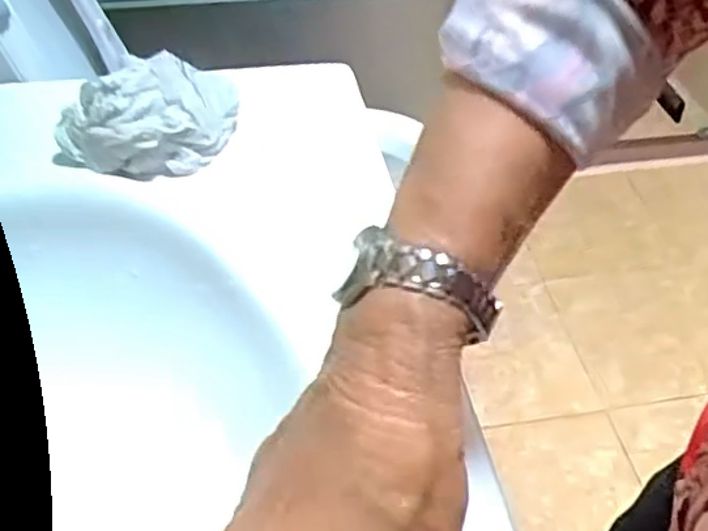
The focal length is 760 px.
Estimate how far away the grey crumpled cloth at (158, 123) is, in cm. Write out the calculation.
Opposite edges: (57, 122), (237, 122)
Actual size ≈ 11.3 cm
Apparent size = 237 − 57 = 180 px
Distance = focal length × actual size / apparent size = 760 × 11.3 / 180 = 47.7 cm
